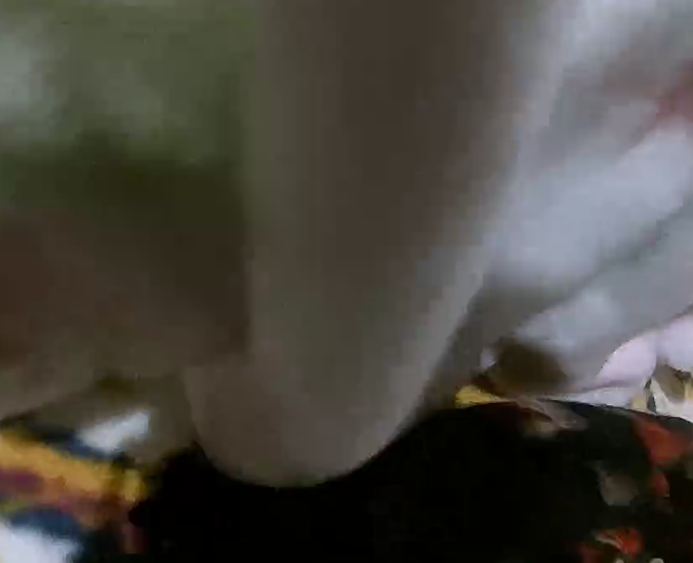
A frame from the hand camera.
1. Work out how far the spot at pixel [22, 515] is from the camera's viewpoint.
A. 21 cm
B. 6 cm
C. 14 cm
D. 9 cm
D. 9 cm
2. Q: distance between the spot at pixel [146, 445] and the spot at pixel [22, 515]?
A. 4 cm
B. 2 cm
C. 1 cm
D. 6 cm
A. 4 cm
3. How far into the scene is the spot at pixel [82, 415], counting from the camera?
A. 7 cm
B. 11 cm
B. 11 cm
4. Is the spot at pixel [146, 445] less than 8 cm from the camera?
A. Yes
B. No
B. No
5. Estimate depth: the spot at pixel [79, 435].
A. 11 cm
B. 77 cm
C. 21 cm
D. 40 cm
A. 11 cm
6. How far away does the spot at pixel [38, 517] sit from the point where this was shot?
A. 3 cm
B. 5 cm
C. 2 cm
D. 9 cm
D. 9 cm
